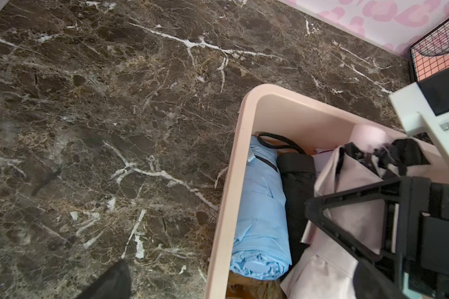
how far in front of the tool tip is the black umbrella near (298, 192), along the approach
In millimetres, please. Just the number. Answer: 150
L/R offset to the black umbrella near (298, 192) from the tips? In millimetres, please. Answer: right by 65
